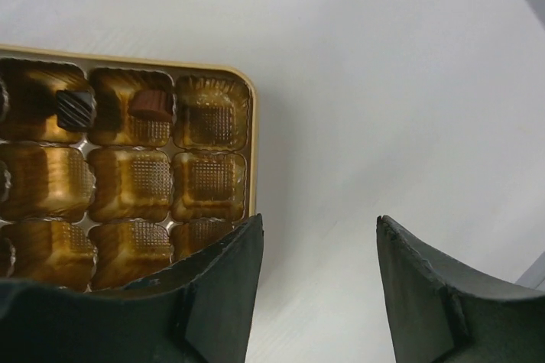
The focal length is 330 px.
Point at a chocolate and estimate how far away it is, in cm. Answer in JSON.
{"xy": [151, 102], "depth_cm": 19.6}
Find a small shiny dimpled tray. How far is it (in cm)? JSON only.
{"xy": [129, 131], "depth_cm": 20.5}
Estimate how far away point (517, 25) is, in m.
0.279
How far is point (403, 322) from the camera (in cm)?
10.1
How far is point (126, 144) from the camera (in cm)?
20.6
